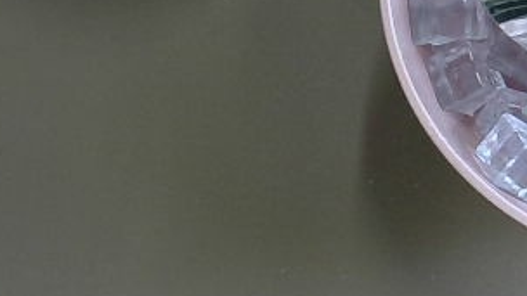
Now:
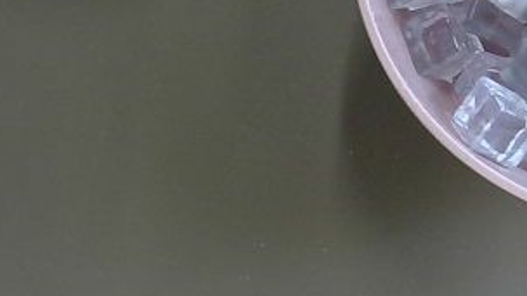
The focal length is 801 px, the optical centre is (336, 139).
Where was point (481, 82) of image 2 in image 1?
[504, 118]
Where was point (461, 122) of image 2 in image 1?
[484, 157]
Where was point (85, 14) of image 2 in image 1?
[111, 40]
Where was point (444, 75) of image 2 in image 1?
[466, 109]
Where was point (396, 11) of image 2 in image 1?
[420, 46]
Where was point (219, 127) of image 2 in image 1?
[241, 154]
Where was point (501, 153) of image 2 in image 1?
[523, 188]
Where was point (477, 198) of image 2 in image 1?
[495, 229]
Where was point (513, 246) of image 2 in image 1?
out of view
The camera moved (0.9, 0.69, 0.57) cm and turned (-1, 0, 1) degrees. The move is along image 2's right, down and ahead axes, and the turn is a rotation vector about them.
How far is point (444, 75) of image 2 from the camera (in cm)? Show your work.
Match in image 1: (466, 109)
Lens distortion: small
Without the rotation = (466, 109) rotated by (1, 0, -1) degrees = (465, 93)
Parallax in x = 465 - 444 = 21 px
Pixels from centre = 465 - 336 = 129 px
Depth = (focal length * move right - pixels from centre * move ahead) / parallax = (801 * 0.9 - 129 * 0.57) / 21 = (720.9 - 73.53) / 21 = 647.37 / 21 = 30.8 cm
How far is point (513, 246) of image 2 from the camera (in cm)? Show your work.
Match in image 1: out of view, so can't triangulate
Estimated depth ~ 34.6 cm
